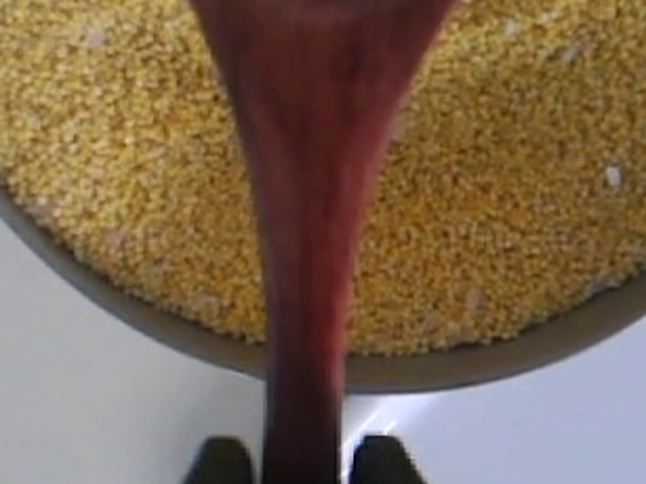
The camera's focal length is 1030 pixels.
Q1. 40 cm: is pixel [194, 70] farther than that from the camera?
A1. no

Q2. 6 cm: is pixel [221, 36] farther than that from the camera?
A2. yes

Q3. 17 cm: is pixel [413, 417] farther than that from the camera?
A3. yes

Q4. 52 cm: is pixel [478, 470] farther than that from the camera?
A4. no

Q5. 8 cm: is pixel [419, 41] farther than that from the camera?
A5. yes

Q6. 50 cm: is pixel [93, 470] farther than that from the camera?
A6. no

